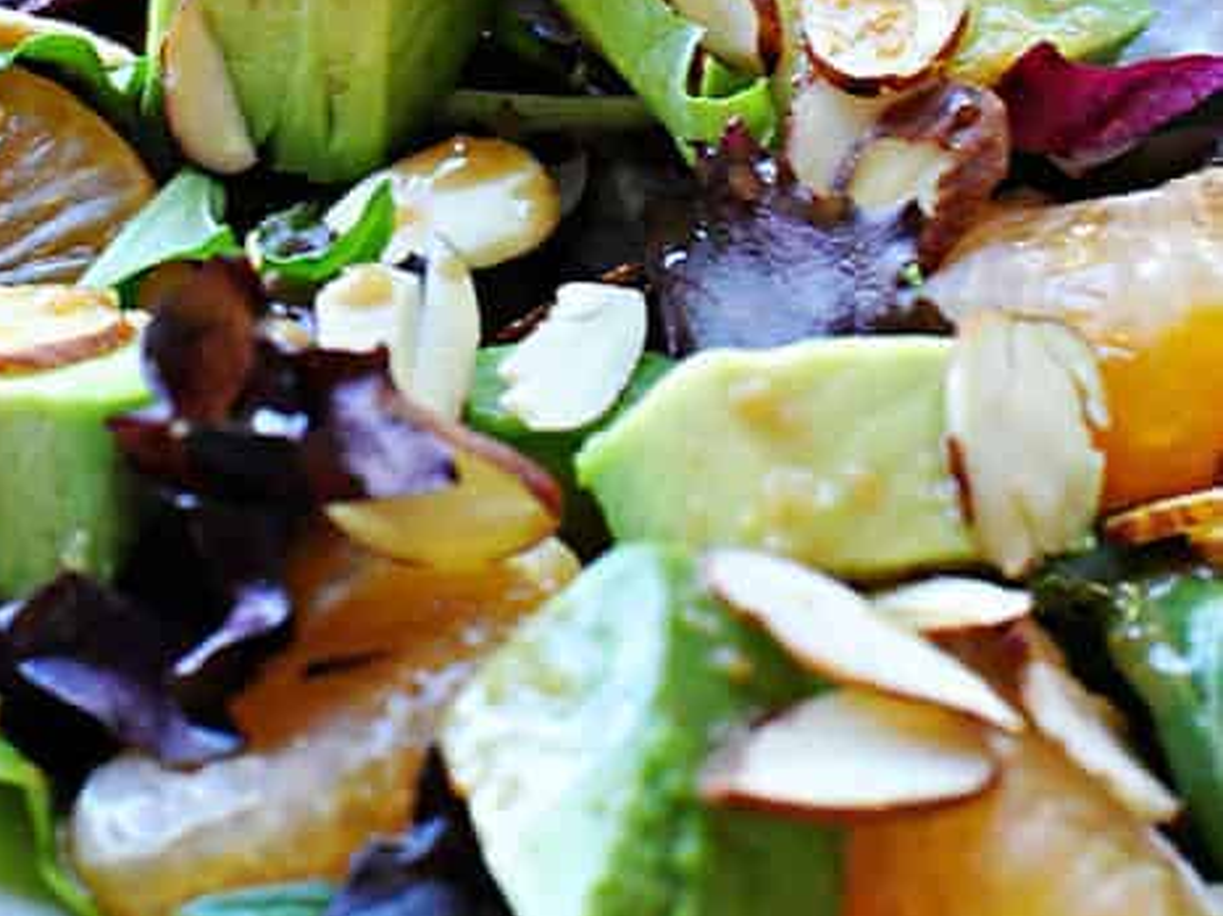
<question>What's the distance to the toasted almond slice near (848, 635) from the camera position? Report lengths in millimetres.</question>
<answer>Depth: 233mm.</answer>
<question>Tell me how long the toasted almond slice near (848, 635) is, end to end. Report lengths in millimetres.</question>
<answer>That's around 18mm.</answer>
